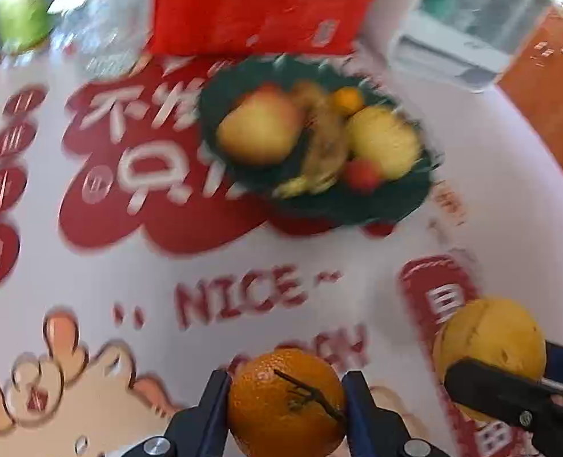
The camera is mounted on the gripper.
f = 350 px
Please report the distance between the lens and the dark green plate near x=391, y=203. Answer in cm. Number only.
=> 30.3
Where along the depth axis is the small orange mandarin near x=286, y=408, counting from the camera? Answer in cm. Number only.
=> 8.9
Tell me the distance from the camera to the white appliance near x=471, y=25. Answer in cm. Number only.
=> 41.8
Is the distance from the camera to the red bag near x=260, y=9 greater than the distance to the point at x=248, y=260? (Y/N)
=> Y
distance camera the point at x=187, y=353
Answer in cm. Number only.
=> 21.1
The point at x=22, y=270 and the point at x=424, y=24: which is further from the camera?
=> point at x=424, y=24
